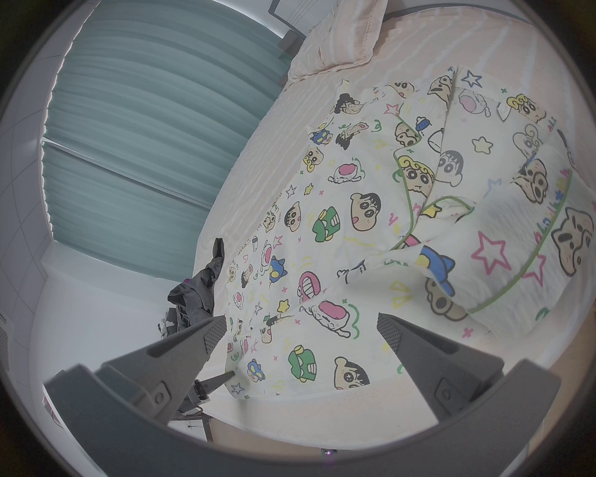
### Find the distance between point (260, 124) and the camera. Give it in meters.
0.948

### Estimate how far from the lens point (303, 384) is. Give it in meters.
0.152

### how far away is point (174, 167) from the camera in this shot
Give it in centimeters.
120.9

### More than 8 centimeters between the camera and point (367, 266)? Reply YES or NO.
YES.

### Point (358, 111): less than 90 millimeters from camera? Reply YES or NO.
NO.

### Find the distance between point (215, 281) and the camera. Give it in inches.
22.4

